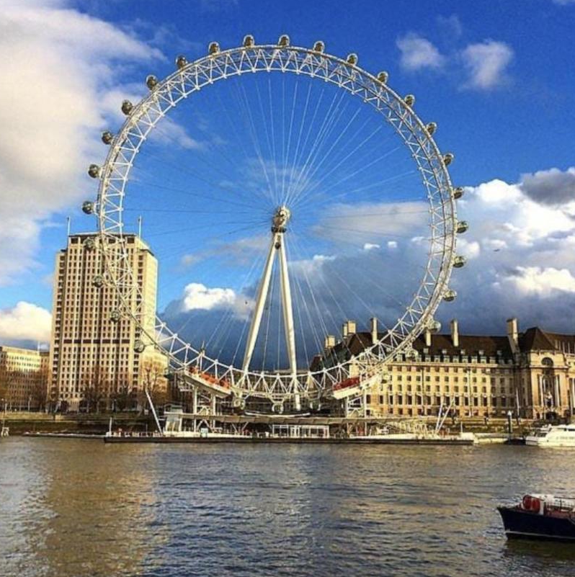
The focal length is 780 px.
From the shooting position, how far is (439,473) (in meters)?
55.2

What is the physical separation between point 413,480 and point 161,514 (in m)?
19.8

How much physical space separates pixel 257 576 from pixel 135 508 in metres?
14.3

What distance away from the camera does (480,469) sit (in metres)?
60.0

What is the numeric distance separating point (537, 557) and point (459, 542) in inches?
117

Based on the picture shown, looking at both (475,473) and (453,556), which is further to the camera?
(475,473)

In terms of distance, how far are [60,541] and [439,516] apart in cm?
1645

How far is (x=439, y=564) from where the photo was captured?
25.8 m

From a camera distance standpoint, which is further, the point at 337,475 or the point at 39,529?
the point at 337,475

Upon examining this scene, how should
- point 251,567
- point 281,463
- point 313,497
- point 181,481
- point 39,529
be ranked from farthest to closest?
point 281,463 → point 181,481 → point 313,497 → point 39,529 → point 251,567

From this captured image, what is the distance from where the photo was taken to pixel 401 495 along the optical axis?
42040mm

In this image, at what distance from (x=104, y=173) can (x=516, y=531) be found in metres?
55.0

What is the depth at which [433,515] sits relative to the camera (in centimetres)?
3526

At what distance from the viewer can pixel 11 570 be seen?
24209mm

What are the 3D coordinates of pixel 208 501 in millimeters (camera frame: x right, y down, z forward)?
(-4018, 10853, 39760)

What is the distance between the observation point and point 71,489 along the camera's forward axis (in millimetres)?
43603

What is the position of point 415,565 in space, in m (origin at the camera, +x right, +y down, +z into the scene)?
(4.17, 9.04, 25.55)

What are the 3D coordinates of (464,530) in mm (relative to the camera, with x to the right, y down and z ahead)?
(7117, 9743, 31576)

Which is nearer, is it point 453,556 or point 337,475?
point 453,556

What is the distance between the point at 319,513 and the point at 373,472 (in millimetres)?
20325

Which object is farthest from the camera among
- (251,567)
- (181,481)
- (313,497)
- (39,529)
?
(181,481)

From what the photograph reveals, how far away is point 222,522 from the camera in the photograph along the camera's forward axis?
110ft

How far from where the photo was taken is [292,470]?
57.6 metres
